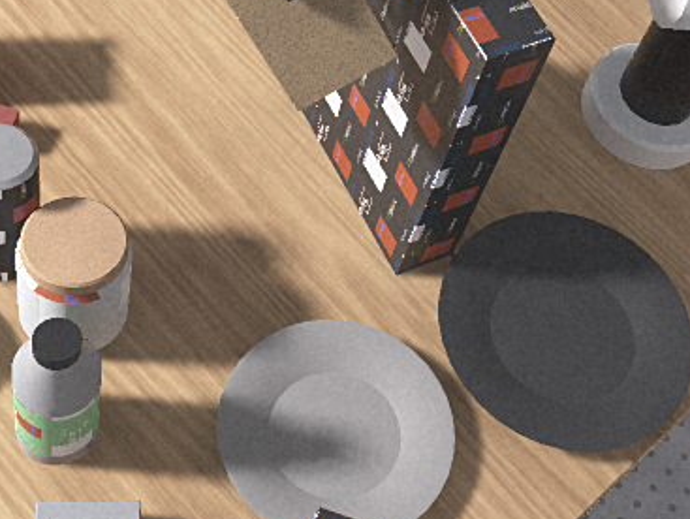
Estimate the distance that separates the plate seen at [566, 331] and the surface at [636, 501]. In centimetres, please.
Around 103.9 cm.
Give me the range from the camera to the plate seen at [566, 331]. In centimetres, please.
Around 105.7 cm.
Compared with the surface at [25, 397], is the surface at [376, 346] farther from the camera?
Yes.
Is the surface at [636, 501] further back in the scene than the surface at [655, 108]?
Yes.
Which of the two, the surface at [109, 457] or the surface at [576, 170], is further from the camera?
The surface at [576, 170].
